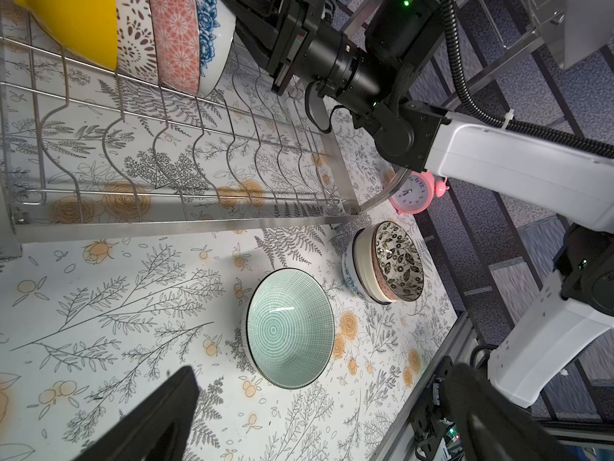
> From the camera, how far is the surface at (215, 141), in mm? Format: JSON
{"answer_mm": 360}
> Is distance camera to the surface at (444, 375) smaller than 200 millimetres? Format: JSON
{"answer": false}
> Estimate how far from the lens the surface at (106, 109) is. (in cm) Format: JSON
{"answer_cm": 28.5}
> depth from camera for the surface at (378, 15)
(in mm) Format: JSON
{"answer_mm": 256}
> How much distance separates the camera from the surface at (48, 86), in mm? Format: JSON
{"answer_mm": 260}
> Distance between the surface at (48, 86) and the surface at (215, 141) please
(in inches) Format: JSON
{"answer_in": 6.2}
